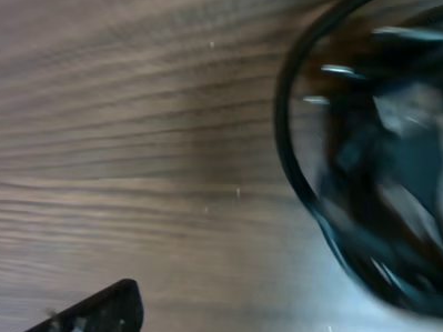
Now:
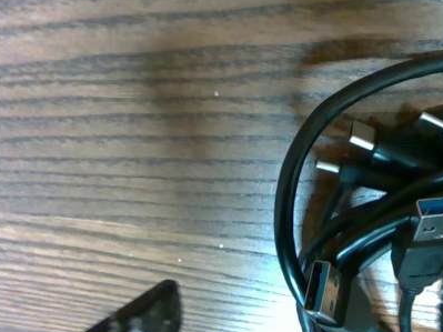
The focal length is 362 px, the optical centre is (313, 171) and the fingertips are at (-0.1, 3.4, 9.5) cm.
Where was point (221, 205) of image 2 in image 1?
[234, 150]
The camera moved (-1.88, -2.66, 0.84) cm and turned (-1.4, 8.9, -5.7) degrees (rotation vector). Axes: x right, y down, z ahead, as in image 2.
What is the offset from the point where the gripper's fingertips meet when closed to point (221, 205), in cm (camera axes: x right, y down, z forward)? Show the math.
In image 1: (234, 150)
Lens distortion: small
Corrected for the turn = (234, 150) rotated by (1.4, -8.9, 5.7) degrees = (175, 129)
Shift in y = 129 - 205 = -76 px
Pixels from centre = 129 - 171 = -42 px
Depth = (focal length * move down - pixels from centre * move ahead) / shift = (362 * (-2.66) - (-42) * 0.84) / (-76) = (-962.92 - (-35.28)) / (-76) = -927.64 / (-76) = 12.2 cm
Right of the camera = (x - centre x) * depth / focal length = (221 - 313) * 12.2 / 362 = -3.1 cm
Down from the camera = (y - centre y) * depth / focal length = (205 - 171) * 12.2 / 362 = 1.1 cm
Offset = (right, down, depth) - fingertips = (-3.1, 1.1, 12.2) - (-0.1, 3.4, 9.5) = (-3.0, -2.3, 2.7) cm
If I closed now, would that point be between the fingertips? no
